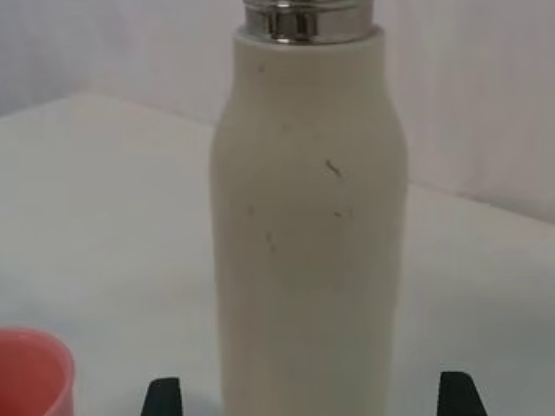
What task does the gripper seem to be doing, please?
Reaching to grasp a bottle
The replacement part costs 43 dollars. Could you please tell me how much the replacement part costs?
The replacement part costs 43 dollars.
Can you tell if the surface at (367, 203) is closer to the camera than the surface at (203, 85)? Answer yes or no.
yes
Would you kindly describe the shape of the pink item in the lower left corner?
Round, with a curved rim
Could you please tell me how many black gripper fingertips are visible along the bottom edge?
Two fingertips
